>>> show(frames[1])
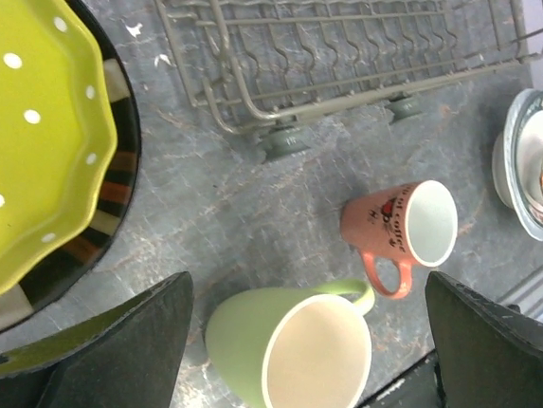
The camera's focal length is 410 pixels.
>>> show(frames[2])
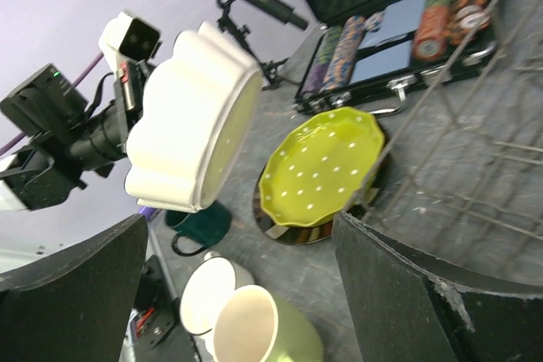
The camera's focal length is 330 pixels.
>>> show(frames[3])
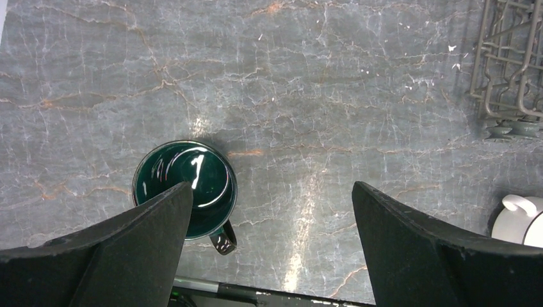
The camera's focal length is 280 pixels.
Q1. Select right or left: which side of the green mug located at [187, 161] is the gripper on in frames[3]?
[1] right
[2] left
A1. 1

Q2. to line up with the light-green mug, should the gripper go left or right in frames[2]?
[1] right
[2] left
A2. 1

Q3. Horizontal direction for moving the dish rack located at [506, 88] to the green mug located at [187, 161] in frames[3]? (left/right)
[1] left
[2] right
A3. 1

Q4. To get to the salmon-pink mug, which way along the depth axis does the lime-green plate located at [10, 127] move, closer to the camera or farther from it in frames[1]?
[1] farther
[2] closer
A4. 1

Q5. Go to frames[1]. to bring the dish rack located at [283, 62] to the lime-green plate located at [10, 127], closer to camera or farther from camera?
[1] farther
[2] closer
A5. 2

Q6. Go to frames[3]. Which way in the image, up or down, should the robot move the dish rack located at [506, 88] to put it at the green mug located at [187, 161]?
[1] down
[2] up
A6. 1

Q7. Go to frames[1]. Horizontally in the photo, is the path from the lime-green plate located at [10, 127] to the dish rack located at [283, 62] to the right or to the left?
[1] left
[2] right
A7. 2

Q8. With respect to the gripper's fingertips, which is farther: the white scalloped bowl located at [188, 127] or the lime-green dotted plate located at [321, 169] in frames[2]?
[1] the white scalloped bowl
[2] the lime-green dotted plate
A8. 2

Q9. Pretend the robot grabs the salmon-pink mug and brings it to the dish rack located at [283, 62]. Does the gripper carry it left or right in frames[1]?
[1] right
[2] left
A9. 2

